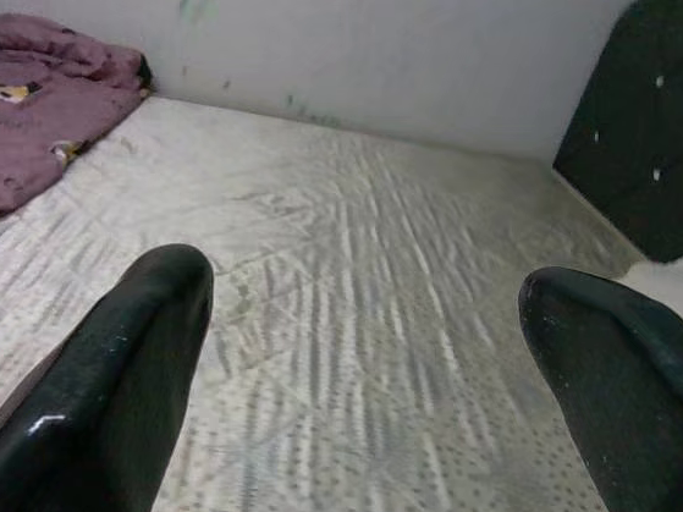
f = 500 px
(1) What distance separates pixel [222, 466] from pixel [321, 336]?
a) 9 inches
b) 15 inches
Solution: a
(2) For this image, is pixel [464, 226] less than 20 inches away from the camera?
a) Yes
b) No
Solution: b
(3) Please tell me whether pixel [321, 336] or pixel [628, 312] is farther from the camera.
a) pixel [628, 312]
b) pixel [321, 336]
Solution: b
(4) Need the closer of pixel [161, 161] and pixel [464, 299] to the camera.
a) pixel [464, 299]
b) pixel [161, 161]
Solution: a
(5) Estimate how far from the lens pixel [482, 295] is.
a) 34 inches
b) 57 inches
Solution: a
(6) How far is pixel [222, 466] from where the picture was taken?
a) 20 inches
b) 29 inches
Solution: a
